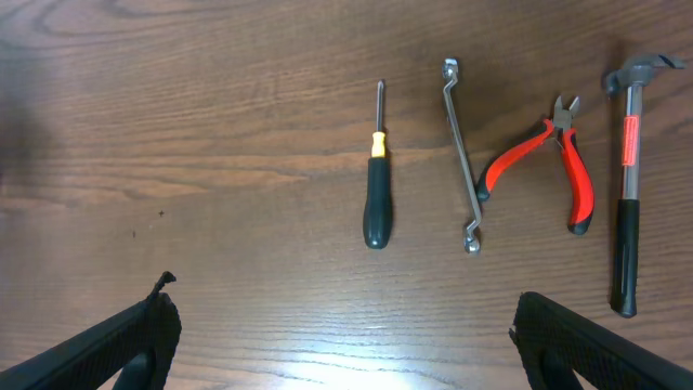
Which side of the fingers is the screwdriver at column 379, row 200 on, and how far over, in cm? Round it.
Something like 3 centimetres right.
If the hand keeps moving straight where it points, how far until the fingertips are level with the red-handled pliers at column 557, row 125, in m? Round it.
Close to 0.20 metres.
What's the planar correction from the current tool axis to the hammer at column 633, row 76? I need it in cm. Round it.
It's 20 centimetres right and 4 centimetres up.
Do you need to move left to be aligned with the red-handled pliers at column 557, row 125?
No
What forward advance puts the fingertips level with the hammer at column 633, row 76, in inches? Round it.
7 inches from the fingertips.
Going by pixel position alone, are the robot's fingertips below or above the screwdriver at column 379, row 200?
The robot's fingertips appear below the screwdriver at column 379, row 200 in the image.
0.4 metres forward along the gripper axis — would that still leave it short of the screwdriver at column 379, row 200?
No
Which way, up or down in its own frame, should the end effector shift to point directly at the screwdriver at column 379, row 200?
Shift down.
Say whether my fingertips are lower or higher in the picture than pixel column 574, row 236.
The fingertips are lower in the picture.
